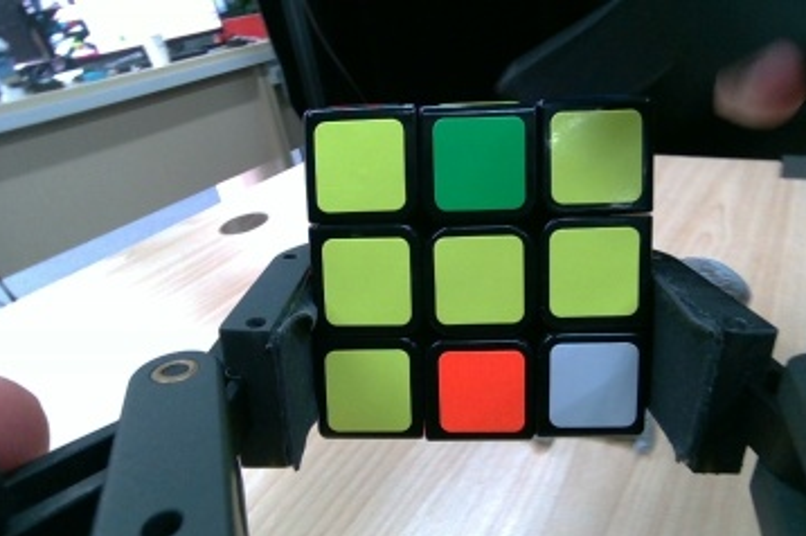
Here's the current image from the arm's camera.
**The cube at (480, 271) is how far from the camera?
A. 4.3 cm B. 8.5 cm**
B

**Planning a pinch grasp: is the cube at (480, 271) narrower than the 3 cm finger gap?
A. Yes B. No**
B

